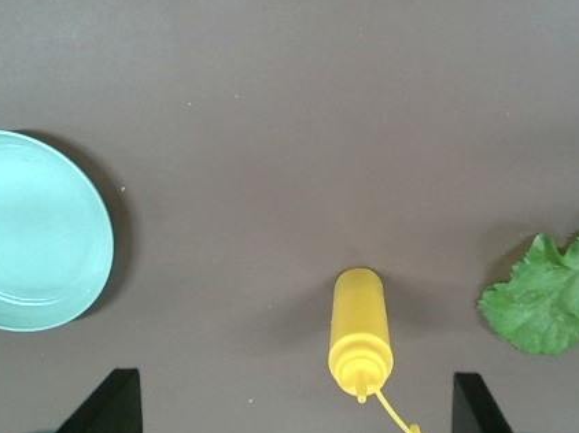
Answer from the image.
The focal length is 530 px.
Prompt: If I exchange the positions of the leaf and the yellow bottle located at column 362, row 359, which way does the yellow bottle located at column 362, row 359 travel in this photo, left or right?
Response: right

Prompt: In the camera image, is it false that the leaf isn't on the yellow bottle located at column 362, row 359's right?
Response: yes

